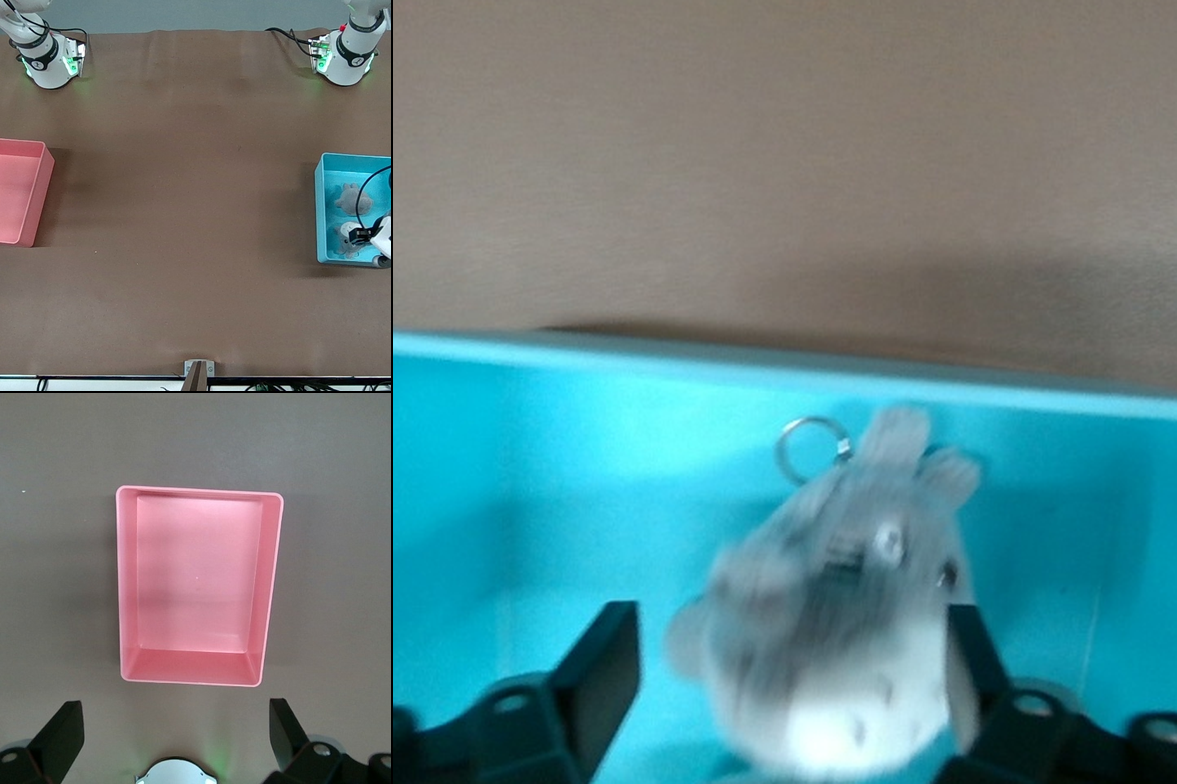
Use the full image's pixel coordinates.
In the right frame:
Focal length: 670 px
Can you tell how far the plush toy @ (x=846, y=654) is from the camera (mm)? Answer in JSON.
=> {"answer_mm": 157}
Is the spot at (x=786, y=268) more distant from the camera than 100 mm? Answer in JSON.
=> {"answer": true}
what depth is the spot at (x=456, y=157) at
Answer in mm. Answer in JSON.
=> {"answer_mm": 229}
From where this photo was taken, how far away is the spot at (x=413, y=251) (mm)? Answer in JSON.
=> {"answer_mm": 234}
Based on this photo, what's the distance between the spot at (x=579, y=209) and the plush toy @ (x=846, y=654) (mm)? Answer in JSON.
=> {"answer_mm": 164}
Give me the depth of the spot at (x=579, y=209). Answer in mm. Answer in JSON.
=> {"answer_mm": 229}
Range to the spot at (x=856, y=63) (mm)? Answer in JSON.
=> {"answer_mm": 216}
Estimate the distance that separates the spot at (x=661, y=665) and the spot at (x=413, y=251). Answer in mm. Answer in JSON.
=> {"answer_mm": 171}
